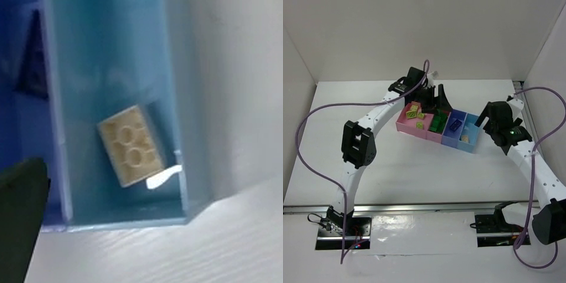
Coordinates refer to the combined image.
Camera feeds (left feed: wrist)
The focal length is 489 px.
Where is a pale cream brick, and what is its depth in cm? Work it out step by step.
Pixel: (133, 145)
Opposite edges: (117, 113), (145, 179)
Apparent size = √((145 − 117)² + (179 − 113)²) = 72 px
Actual size ≈ 4.8 cm
Depth = focal length × actual size ÷ apparent size = 489 × 4.8 ÷ 72 = 32.6 cm
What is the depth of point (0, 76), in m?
0.352
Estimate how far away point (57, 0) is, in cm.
29.9
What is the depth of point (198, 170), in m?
0.299
